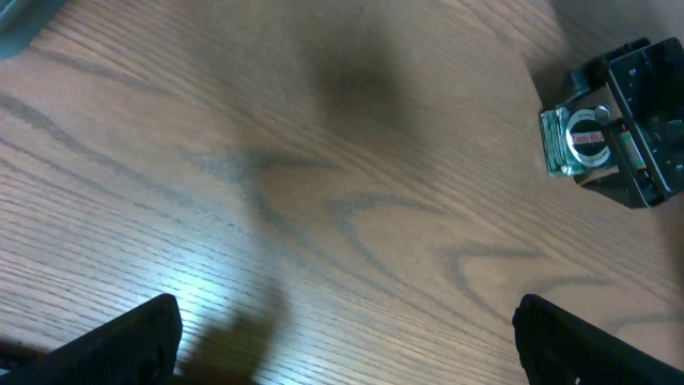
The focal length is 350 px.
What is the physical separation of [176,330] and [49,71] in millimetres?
253

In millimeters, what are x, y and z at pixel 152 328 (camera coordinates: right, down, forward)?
(-47, 33, 85)

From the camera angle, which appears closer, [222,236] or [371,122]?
[222,236]

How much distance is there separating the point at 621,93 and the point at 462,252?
6.59 inches

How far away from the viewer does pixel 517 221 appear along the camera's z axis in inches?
12.85

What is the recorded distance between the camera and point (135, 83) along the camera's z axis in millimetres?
257

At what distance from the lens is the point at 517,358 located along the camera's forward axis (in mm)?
319

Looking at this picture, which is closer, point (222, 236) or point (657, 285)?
point (222, 236)

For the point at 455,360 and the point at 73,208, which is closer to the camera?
the point at 73,208

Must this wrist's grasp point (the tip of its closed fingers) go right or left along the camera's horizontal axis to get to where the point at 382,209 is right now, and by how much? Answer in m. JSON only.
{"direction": "right", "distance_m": 0.033}

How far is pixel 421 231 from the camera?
0.303m

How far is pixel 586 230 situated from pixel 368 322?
240 millimetres

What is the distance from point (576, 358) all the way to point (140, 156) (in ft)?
0.911

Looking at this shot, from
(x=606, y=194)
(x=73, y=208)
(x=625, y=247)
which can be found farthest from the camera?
(x=625, y=247)

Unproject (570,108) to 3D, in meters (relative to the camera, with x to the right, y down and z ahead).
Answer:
(0.199, -0.074, 0.303)

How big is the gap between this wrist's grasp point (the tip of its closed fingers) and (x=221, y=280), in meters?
0.194

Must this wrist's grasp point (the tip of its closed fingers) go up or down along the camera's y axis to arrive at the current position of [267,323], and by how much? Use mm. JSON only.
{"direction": "down", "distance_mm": 68}

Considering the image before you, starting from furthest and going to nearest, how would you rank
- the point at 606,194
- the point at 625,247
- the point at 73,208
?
1. the point at 625,247
2. the point at 606,194
3. the point at 73,208

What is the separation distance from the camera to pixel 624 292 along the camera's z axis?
0.351 meters

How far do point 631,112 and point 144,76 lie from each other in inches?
13.84

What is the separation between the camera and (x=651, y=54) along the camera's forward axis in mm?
245

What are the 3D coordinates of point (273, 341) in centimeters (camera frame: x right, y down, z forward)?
(-5.5, 11.5, 26.9)

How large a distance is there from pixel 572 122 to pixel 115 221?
374 mm

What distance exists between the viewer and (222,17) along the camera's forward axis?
0.900ft

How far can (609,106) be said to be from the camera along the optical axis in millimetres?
273

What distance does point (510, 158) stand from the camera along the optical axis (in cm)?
32.9

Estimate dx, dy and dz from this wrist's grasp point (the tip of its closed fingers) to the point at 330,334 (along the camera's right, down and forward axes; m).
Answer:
(-0.010, 0.080, 0.185)
